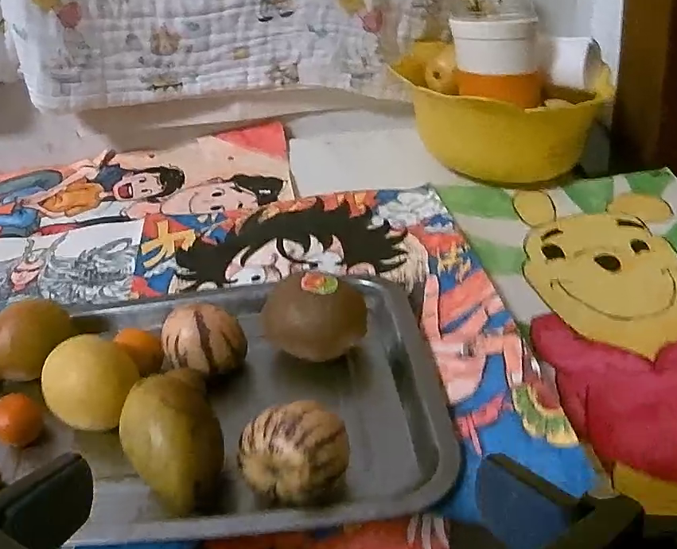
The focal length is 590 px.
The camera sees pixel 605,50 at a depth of 0.597 m.
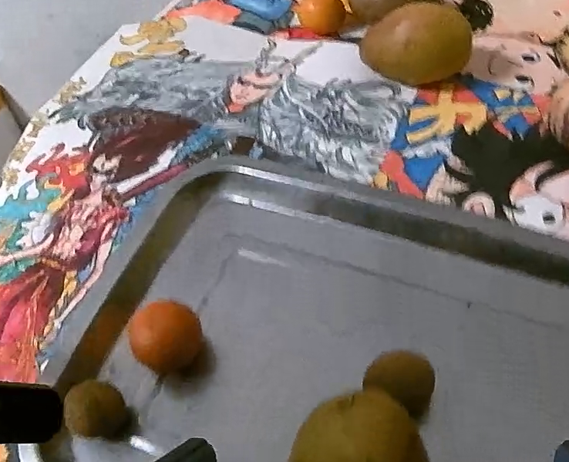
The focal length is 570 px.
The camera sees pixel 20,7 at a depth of 0.772 m.
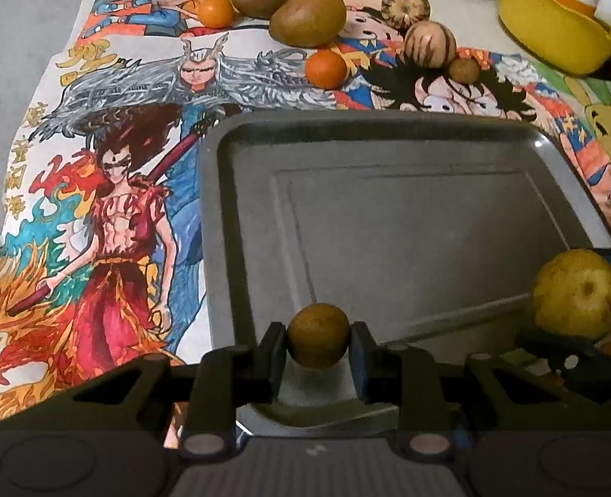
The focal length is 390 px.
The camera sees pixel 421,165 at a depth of 0.263 m.
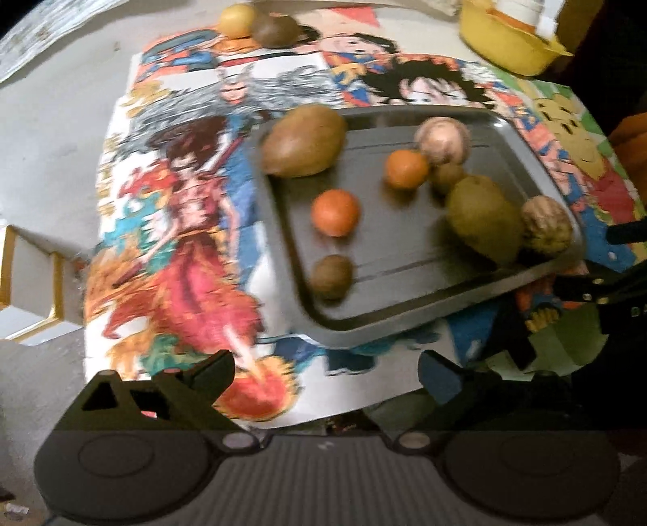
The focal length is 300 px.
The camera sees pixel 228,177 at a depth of 0.228 m.
